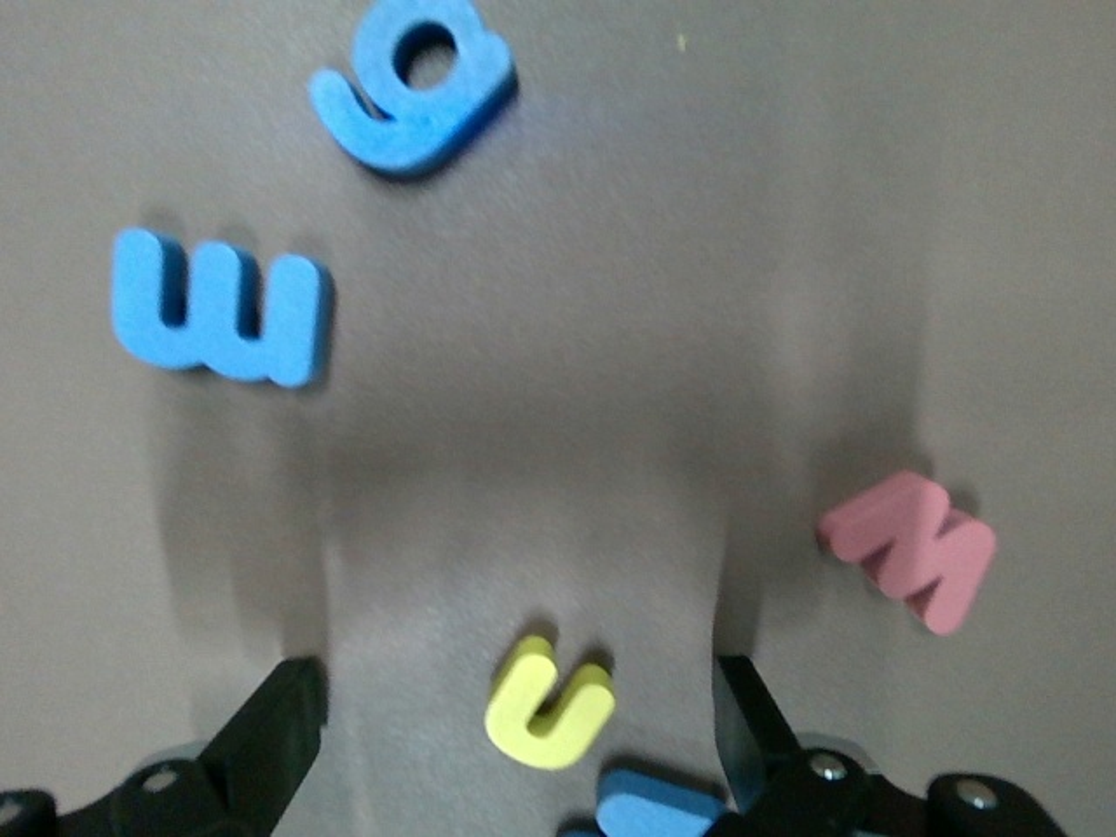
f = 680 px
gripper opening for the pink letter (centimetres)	3
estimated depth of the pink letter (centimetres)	14
